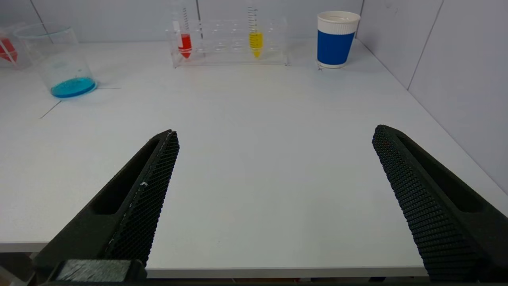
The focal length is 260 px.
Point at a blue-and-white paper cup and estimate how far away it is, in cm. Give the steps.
Location: (337, 22)
Opposite edges: (318, 39), (353, 39)
Size in pixels = 353 − 318 = 35 px
Real size ≈ 6.3 cm
Depth = focal length × real size ÷ size in pixels = 260 × 6.3 ÷ 35 = 46.8 cm
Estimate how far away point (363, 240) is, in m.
0.229
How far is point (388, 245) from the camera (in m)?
0.224
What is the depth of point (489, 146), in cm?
28.3
